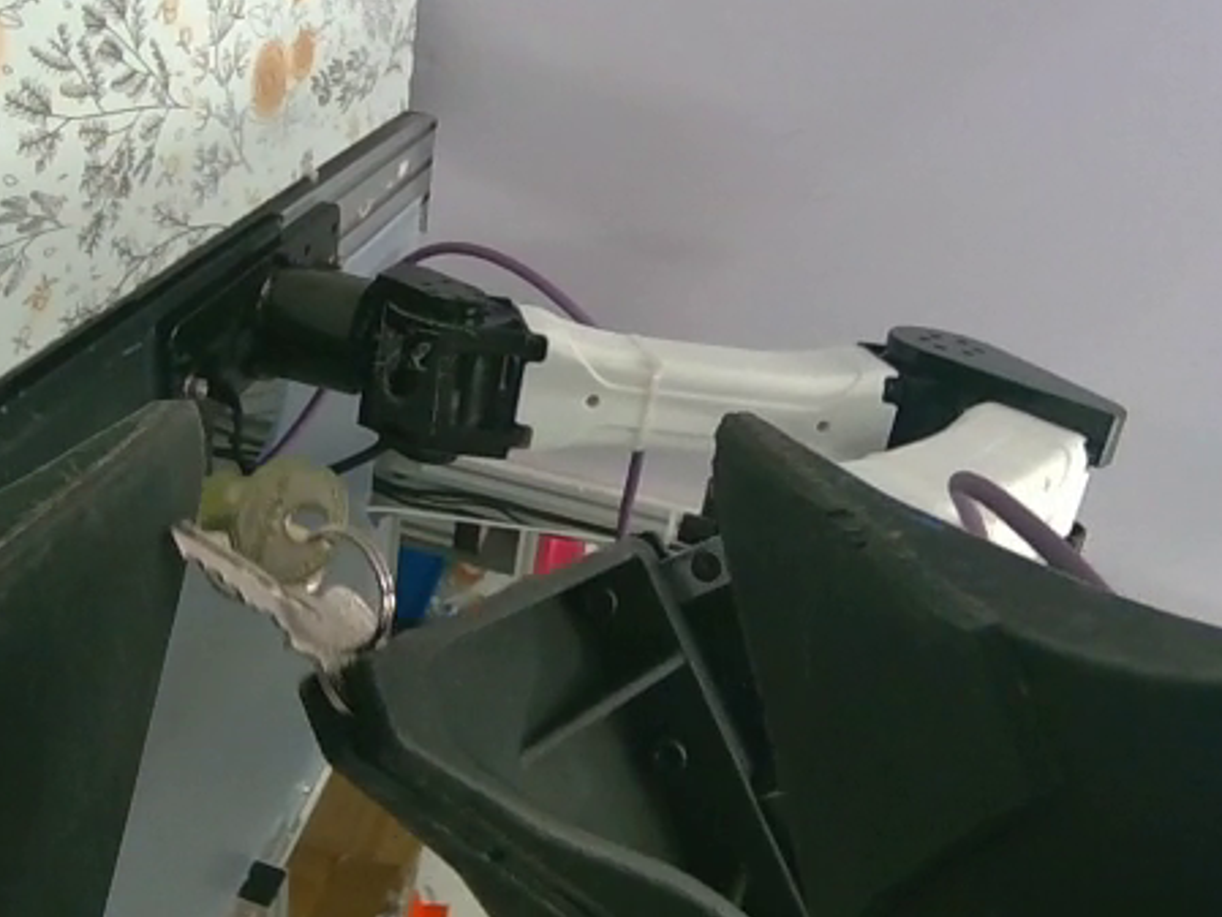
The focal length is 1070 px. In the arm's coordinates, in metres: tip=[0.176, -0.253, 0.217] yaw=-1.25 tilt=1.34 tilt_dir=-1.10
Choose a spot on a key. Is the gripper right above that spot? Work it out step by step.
Key: pixel (330, 624)
Where the gripper would land: left of the picture
Offset right in the picture ≈ -0.024 m, after correcting for the viewing angle (in raw pixels, the point is right of the landing spot)
Offset up in the picture ≈ -0.017 m
Picture right, in the arm's axes = (cos(yaw), sin(yaw)) = (cos(-1.25), sin(-1.25)) = (0.315, -0.949)
Picture up, in the arm's axes = (-sin(yaw), cos(yaw)) = (0.949, 0.315)
Move = offset right × picture right + offset up × picture up = -0.024 × (0.315, -0.949) + (-0.017) × (0.949, 0.315) = (-0.024, 0.017) m
New position = tip + move = (0.176, -0.253) + (-0.024, 0.017) = (0.152, -0.236) m
Distance to move = √((-0.024)² + 0.017²) = 0.029 m
Lined up (within 0.02 m)? 0.029 ≥ 0.02, so no
